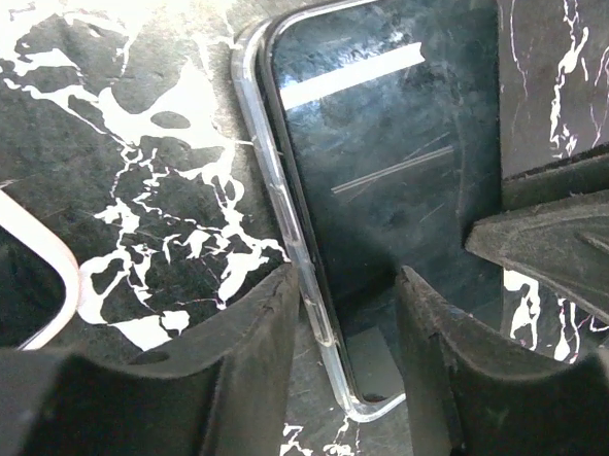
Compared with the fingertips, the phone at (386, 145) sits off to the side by 1.3 centimetres right.
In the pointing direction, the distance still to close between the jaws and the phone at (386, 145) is 2.2 centimetres.
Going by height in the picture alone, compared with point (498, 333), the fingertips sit higher.
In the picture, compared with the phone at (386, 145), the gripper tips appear lower.
